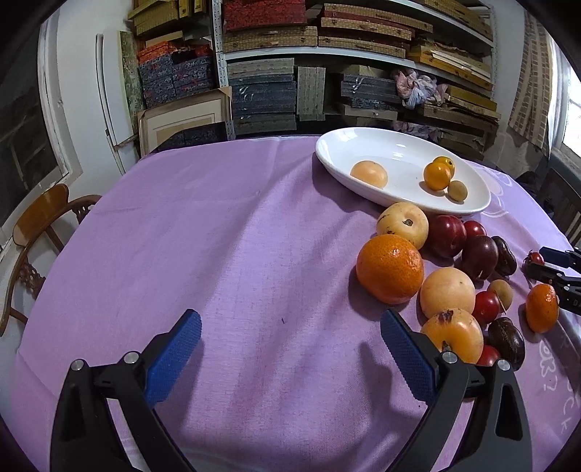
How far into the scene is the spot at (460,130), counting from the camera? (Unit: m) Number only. 1.044
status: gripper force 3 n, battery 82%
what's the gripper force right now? 3 n
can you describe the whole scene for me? a table draped in a smooth purple cloth has a pile of round fruit and potato-like items on its right side, next to a white dish with a few more in it. black gripper fingers with blue pads reach in from the bottom, and another gripper shows at the right edge. behind the table are shelves stacked with flat boxes or boards, plus a chair off to the left.
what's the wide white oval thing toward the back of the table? a shallow dish or bowl
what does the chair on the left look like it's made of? it looks like it's made of brown wood.
